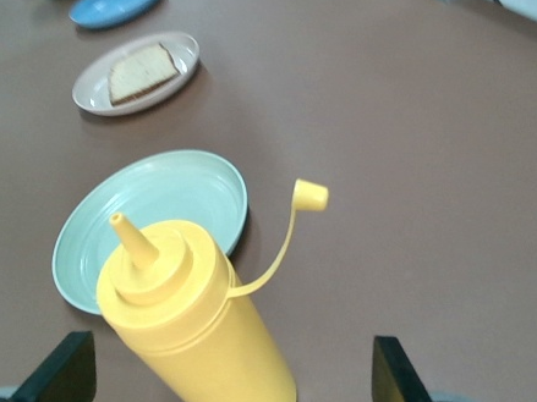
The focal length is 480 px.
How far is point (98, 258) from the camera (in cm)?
46.5
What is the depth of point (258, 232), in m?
0.44
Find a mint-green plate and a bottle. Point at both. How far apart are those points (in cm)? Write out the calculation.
Mint-green plate: at (191, 185), depth ≈ 49.7 cm
Bottle: at (175, 301), depth ≈ 20.2 cm
Offset in the image plane ≈ 6.0 cm
Depth offset = 49.7 - 20.2 = 29.5 cm
Straight-line distance = √(offset in the image plane² + depth offset²) = √(6.0² + 29.5²) = 30.1 cm
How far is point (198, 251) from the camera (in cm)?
21.7
